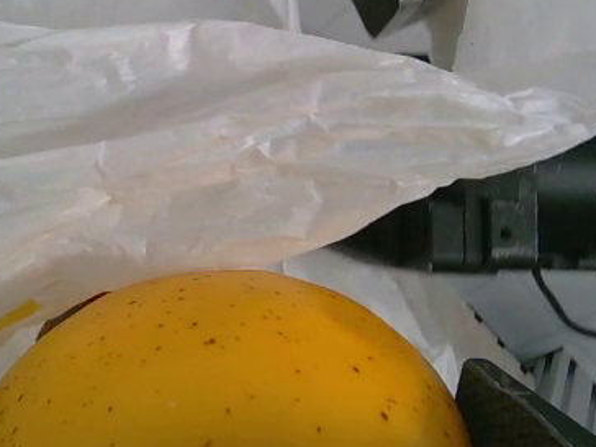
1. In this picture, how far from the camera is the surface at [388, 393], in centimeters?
~8.0 centimeters
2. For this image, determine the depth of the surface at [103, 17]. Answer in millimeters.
~464 millimeters
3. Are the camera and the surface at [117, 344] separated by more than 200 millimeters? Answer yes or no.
no
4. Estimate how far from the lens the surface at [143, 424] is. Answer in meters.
~0.069 meters
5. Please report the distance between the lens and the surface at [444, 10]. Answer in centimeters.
~22.3 centimeters
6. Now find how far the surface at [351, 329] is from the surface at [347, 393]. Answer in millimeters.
~11 millimeters
